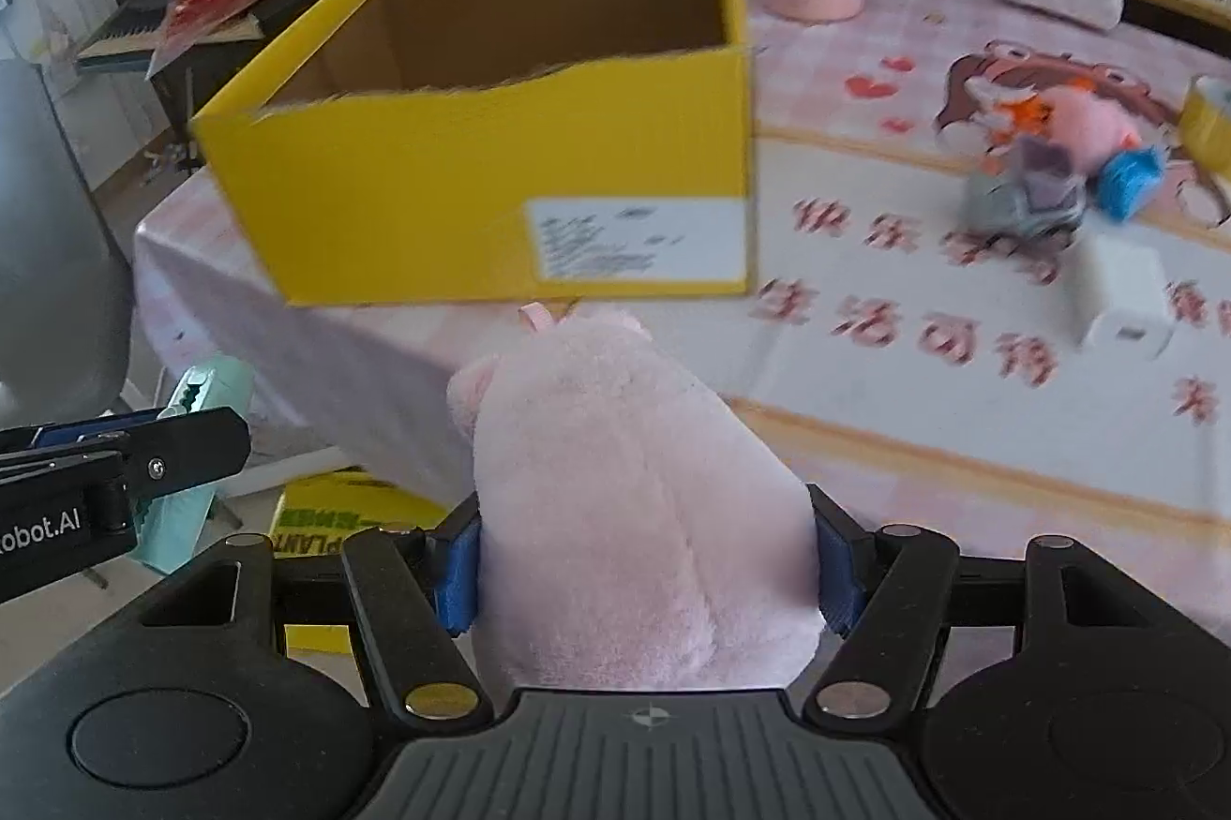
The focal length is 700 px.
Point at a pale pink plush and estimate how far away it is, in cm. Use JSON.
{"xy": [648, 539], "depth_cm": 10.8}
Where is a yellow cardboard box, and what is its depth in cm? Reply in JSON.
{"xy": [502, 116], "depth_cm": 24.3}
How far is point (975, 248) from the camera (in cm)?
30.9
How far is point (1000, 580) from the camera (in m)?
0.081
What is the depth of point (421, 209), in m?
0.278
